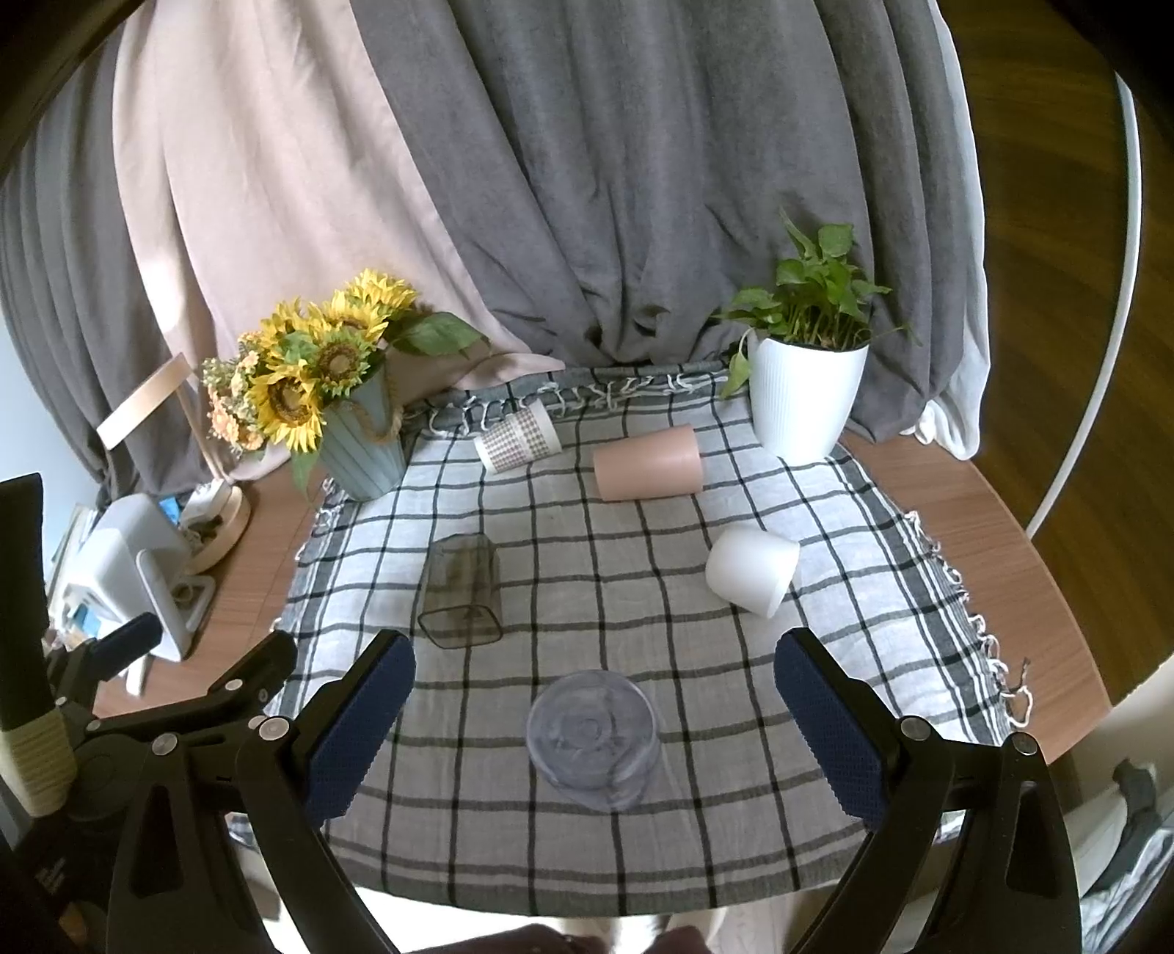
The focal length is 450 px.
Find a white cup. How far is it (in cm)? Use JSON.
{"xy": [752, 564], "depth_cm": 33.8}
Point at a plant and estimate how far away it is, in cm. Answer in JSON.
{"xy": [307, 356], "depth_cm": 36.1}
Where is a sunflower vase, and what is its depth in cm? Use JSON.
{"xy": [360, 452], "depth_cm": 49.5}
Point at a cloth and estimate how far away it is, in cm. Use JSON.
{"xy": [450, 820], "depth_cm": 26.5}
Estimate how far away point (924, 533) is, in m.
0.40
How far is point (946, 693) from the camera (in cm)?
26.7
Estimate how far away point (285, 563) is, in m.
0.49
